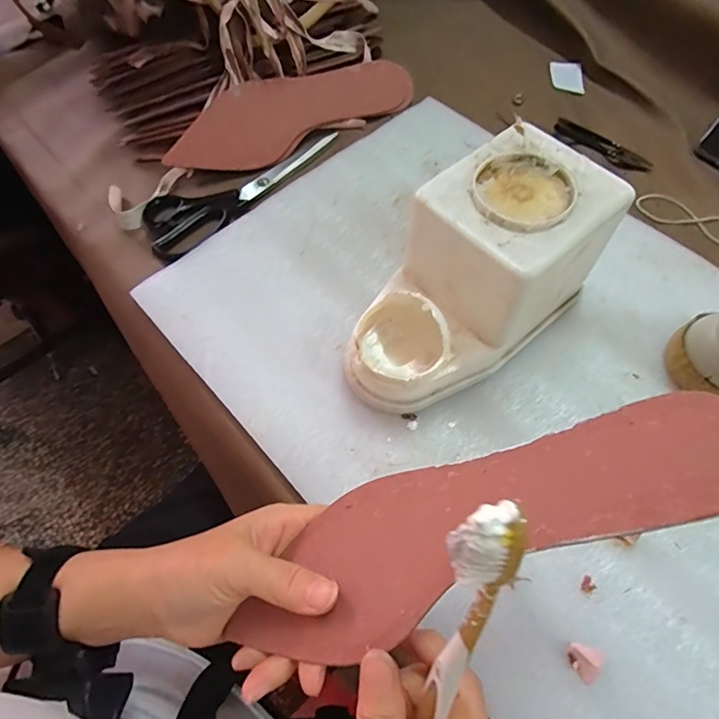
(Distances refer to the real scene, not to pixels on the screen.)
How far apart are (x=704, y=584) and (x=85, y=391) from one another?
117.8cm

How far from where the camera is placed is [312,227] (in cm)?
42.6

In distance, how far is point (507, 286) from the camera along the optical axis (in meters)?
0.28

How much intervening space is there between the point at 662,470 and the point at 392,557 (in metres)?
0.12

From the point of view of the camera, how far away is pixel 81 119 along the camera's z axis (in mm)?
504

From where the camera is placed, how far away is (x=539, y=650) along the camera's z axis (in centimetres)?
28.2

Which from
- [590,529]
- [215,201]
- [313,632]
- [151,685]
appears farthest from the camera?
[215,201]

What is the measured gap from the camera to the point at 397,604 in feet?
0.69

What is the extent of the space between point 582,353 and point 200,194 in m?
0.38

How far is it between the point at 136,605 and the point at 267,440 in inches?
5.12

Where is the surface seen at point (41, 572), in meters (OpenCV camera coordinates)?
(-0.180, 0.120, 0.265)

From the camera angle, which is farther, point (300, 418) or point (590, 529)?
point (300, 418)

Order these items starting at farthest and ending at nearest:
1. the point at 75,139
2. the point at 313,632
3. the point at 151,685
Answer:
the point at 75,139
the point at 151,685
the point at 313,632

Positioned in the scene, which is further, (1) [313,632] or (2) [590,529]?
(1) [313,632]

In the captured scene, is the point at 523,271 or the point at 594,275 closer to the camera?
the point at 523,271

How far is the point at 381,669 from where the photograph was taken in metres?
0.20

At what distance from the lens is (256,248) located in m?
0.42

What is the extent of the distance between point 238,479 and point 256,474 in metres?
0.01

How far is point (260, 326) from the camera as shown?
0.39 metres

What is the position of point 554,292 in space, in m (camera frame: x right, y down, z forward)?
(0.138, -0.048, 0.333)

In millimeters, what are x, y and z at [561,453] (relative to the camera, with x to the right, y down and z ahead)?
(90, 42, 209)

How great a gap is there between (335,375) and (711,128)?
0.45m

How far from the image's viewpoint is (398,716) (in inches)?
7.58
